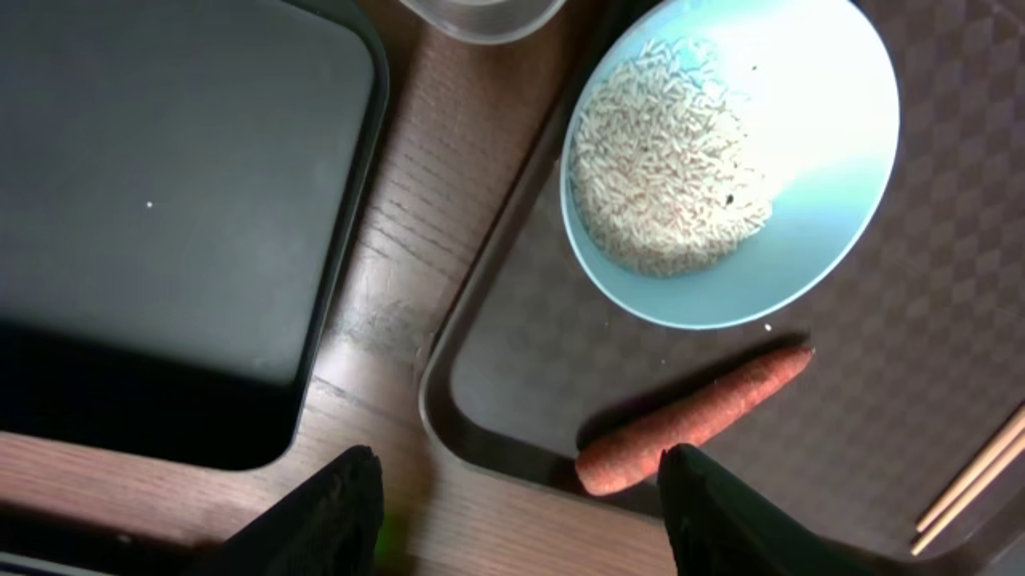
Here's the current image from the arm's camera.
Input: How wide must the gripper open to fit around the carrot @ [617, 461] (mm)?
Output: 22 mm.
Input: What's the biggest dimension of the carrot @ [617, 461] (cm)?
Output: 13 cm.
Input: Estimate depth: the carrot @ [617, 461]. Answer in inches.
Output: 10 in.
